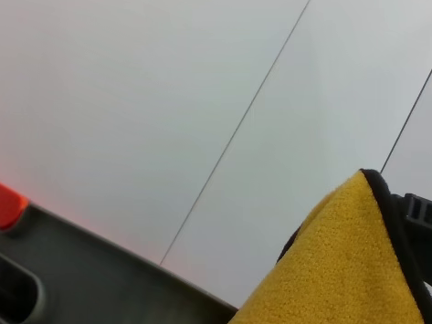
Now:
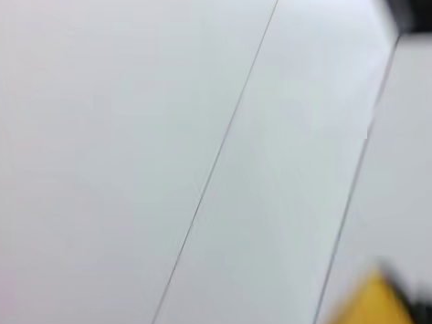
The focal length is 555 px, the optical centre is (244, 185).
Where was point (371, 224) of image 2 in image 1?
[409, 166]
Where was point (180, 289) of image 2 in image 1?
[212, 192]
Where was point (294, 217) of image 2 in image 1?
[334, 144]
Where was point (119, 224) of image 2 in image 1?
[163, 114]
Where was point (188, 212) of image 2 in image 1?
[232, 116]
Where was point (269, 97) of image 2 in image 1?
[332, 12]
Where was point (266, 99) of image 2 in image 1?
[328, 14]
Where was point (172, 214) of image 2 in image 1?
[216, 114]
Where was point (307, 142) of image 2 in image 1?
[361, 69]
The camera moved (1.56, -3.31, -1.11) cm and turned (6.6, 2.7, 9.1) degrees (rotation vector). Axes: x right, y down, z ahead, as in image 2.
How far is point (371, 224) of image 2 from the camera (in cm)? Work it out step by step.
In image 1: (409, 166)
Lens distortion: small
Without the rotation = (409, 166) rotated by (-6.6, -2.7, -9.1) degrees = (381, 206)
Parallax in y = 206 - 224 = -18 px
Pixels from centre = 206 - 185 = 21 px
Depth = (focal length * move down - pixels from centre * move ahead) / parallax = (555 * (-3.31) - 21 * (-1.11)) / (-18) = (-1837.05 - (-23.31)) / (-18) = -1813.74 / (-18) = 100.8 cm
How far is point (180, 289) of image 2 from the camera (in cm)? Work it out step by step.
In image 1: (212, 192)
Lens distortion: small
Without the rotation = (212, 192) rotated by (-6.6, -2.7, -9.1) degrees = (192, 263)
Parallax in y = 263 - 289 = -26 px
Pixels from centre = 263 - 185 = 78 px
Depth = (focal length * move down - pixels from centre * move ahead) / parallax = (555 * (-3.31) - 78 * (-1.11)) / (-26) = (-1837.05 - (-86.58)) / (-26) = -1750.47 / (-26) = 67.3 cm
